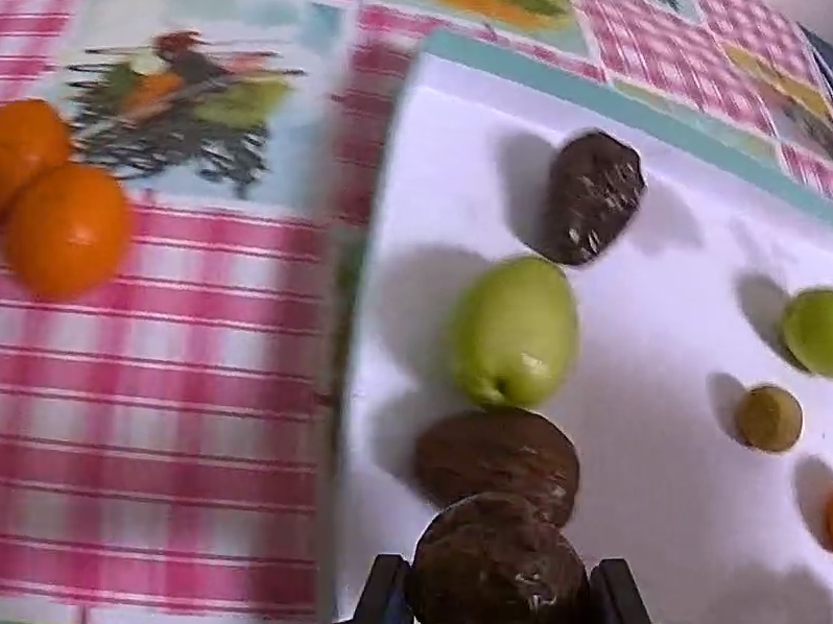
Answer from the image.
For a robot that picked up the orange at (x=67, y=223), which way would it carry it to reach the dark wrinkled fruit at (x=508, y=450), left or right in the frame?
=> right
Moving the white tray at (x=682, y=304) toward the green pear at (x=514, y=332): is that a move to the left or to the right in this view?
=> left
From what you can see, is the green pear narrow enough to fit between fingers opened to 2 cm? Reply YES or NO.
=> NO
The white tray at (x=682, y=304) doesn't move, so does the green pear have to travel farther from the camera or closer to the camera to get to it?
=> farther
